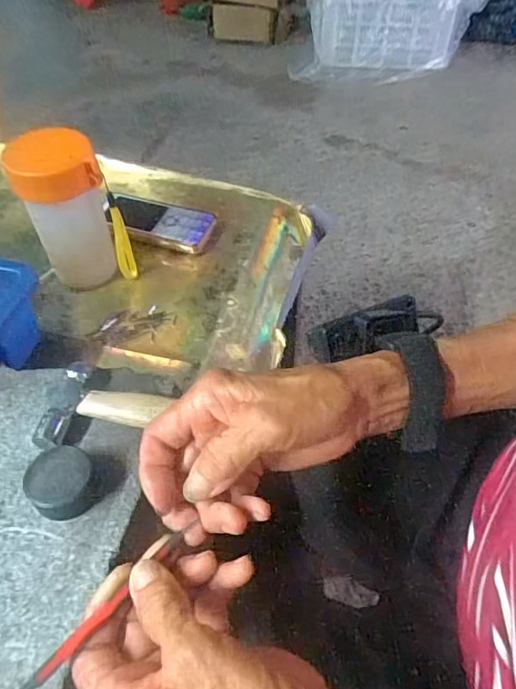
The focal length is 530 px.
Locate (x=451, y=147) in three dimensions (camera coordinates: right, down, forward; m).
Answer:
(0.624, -0.635, 1.703)

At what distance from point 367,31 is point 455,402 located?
79.69 inches

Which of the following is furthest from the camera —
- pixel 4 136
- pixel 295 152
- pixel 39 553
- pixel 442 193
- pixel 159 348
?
pixel 295 152

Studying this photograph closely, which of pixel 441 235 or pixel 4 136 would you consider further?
pixel 441 235

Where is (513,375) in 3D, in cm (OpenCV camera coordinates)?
(14.9, 1.8, 30.6)

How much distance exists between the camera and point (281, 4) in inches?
84.83

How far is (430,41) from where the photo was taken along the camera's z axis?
6.481 feet

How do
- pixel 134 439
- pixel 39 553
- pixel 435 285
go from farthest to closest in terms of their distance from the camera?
pixel 435 285 > pixel 134 439 > pixel 39 553

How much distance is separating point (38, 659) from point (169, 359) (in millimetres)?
242

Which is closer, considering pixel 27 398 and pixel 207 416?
pixel 207 416

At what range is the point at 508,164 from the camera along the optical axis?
162.1 cm

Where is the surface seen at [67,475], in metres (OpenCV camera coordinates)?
(-0.108, 0.074, 0.299)

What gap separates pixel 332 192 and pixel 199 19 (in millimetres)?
1198

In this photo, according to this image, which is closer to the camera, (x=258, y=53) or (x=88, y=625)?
(x=88, y=625)

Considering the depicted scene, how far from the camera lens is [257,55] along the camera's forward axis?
2.130 m

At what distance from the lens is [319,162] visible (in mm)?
1649

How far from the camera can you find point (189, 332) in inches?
18.64

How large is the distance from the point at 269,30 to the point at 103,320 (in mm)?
2148

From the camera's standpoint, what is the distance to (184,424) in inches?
10.50

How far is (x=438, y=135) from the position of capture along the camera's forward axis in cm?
175.0

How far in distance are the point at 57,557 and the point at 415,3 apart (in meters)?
2.265

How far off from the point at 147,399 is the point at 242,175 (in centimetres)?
137.1

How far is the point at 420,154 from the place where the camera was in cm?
166.0
